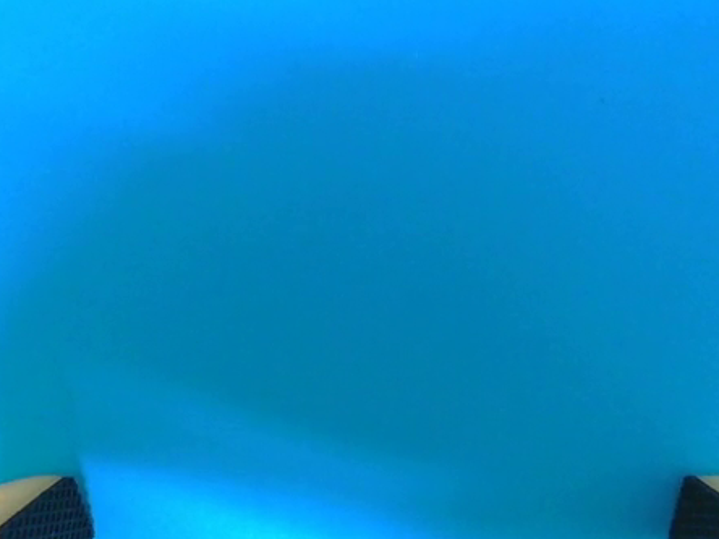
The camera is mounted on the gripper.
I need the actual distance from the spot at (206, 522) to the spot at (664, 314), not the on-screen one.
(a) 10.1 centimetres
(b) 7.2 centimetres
b
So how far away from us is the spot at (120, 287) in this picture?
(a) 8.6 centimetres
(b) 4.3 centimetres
a
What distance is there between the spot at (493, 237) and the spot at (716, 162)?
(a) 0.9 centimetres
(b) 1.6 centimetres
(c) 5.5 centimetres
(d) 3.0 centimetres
d
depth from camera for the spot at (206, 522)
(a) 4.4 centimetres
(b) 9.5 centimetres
b
